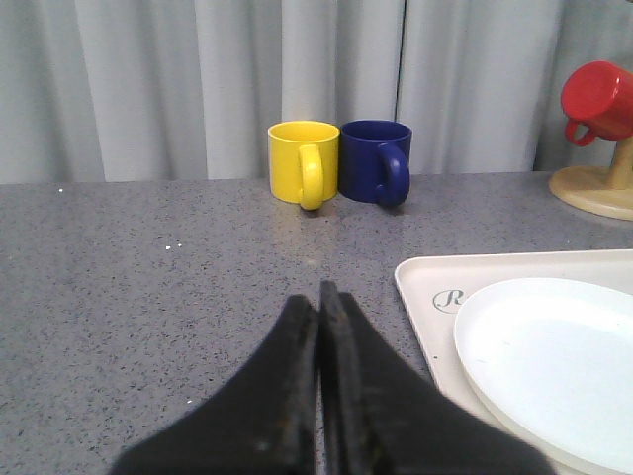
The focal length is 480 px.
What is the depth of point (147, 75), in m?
0.62
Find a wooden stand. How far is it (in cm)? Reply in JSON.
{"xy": [600, 190], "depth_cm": 61.4}
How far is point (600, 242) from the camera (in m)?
0.52
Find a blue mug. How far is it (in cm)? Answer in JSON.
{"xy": [374, 145], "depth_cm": 56.8}
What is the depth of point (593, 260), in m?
0.48
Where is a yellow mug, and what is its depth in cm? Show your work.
Position in the image: (302, 145)
Opposite edges: (269, 165), (337, 165)
Apparent size = 337 − 269 = 68 px
Real size ≈ 8.5 cm
Distance = focal length × real size ÷ apparent size = 480 × 8.5 ÷ 68 = 60.0 cm
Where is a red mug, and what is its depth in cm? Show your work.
Position in the image: (596, 98)
Opposite edges: (596, 60), (596, 136)
Apparent size = 136 − 60 = 76 px
Real size ≈ 7.9 cm
Distance = focal length × real size ÷ apparent size = 480 × 7.9 ÷ 76 = 49.9 cm
